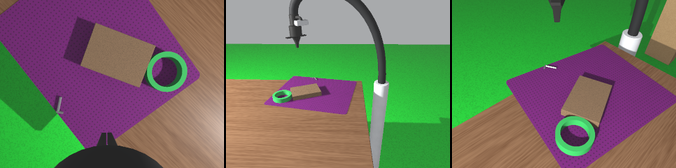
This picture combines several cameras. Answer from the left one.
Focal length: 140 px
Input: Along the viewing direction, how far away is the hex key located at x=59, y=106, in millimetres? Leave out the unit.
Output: 362
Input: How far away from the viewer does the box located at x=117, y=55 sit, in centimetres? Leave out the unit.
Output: 33.9
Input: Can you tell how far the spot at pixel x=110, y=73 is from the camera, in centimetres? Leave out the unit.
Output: 34.2
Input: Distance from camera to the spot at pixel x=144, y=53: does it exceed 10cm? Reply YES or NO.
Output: YES.
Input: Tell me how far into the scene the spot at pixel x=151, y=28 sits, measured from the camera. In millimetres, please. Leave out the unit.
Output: 363
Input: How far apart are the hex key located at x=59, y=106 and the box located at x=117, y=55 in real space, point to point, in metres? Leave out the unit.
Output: 0.202
